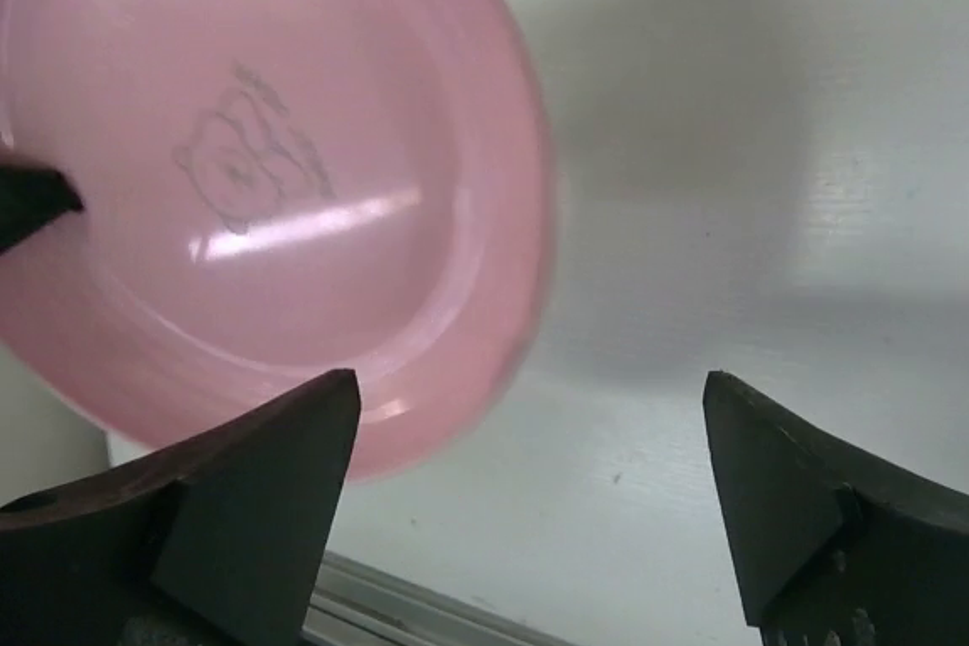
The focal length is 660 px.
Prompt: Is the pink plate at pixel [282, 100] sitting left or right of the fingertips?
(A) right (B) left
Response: B

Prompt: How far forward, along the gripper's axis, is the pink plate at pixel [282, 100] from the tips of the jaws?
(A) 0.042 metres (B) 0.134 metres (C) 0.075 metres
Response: C

